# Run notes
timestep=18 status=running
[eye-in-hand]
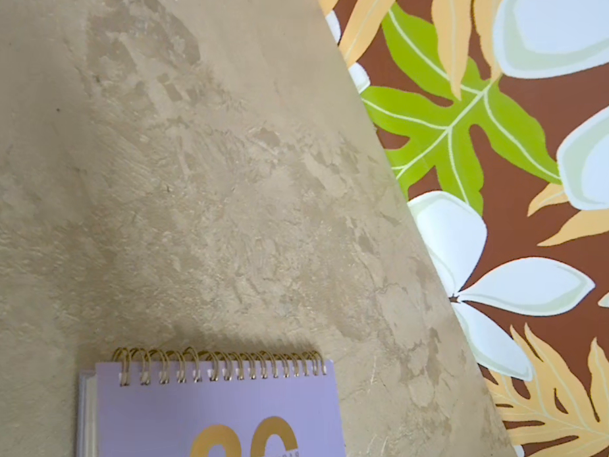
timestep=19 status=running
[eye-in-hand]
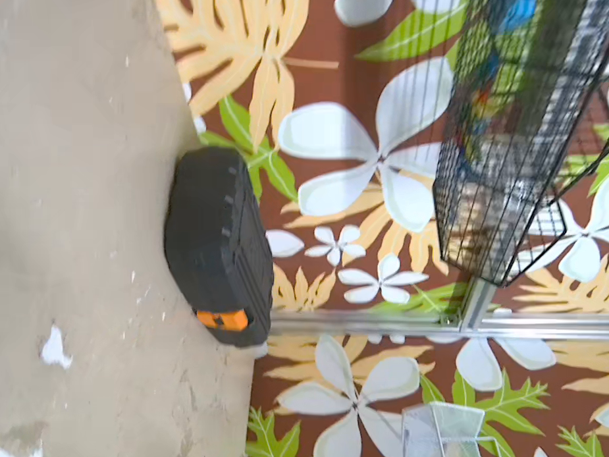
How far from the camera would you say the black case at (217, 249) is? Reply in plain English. The depth is 0.397 m.
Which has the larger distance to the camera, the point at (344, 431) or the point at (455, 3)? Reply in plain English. I think the point at (344, 431).
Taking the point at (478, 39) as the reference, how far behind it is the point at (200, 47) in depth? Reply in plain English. My estimate is 0.096 m.
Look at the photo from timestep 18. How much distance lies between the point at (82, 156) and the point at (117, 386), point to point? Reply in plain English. I'd say 0.087 m.
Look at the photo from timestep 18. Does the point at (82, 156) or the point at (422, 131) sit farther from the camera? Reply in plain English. Farther: the point at (422, 131)
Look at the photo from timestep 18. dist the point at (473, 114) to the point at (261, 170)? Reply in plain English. They're about 0.202 m apart.
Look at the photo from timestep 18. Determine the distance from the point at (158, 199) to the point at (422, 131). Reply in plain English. Somewhere around 0.270 m.
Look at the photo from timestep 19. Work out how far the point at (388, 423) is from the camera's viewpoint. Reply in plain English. Around 0.783 m.
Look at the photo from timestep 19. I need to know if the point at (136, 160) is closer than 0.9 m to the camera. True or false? True.
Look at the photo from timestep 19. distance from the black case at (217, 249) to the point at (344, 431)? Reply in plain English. About 0.522 m apart.
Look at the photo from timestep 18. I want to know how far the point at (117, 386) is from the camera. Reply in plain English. It's roughly 0.143 m from the lens.
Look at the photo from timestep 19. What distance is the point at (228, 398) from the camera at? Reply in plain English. About 0.612 m.
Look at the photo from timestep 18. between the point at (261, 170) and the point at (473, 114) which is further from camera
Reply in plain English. The point at (473, 114) is farther.
